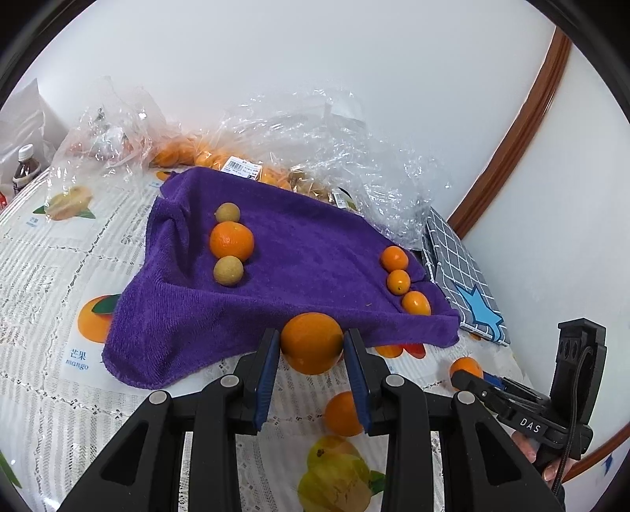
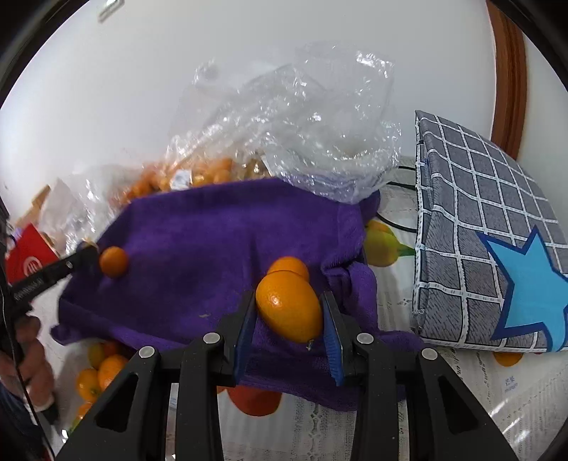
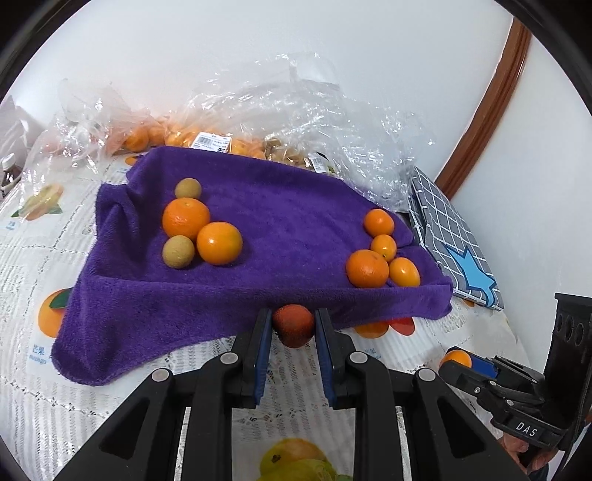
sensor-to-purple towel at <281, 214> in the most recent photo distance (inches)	10.0
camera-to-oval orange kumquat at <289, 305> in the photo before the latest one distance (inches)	4.0
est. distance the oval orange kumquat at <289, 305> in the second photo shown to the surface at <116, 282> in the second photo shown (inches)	9.1
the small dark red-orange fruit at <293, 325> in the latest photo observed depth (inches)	4.4
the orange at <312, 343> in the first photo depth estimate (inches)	4.4
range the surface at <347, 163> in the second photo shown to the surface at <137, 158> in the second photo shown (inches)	19.8
